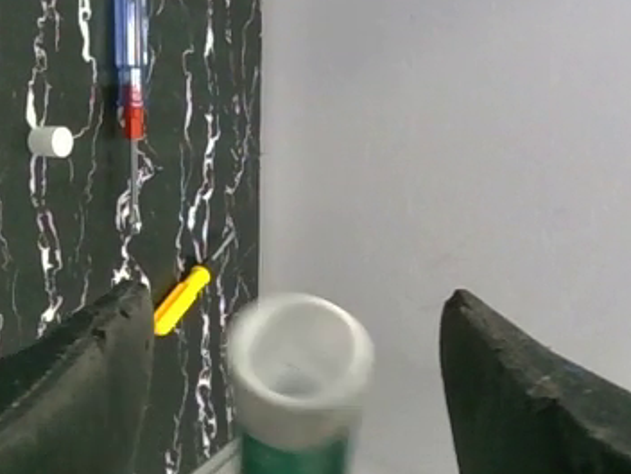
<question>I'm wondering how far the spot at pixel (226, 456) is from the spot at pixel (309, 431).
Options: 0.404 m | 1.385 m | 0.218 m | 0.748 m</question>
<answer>0.748 m</answer>
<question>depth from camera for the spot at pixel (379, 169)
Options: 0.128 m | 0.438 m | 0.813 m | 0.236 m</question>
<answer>0.813 m</answer>
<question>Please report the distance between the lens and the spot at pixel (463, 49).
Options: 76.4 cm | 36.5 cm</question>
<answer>76.4 cm</answer>
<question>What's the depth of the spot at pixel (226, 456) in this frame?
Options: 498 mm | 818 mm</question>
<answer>818 mm</answer>
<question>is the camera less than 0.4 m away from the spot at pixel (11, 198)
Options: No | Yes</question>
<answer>No</answer>
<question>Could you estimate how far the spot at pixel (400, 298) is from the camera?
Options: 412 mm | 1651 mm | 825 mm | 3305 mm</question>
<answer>825 mm</answer>
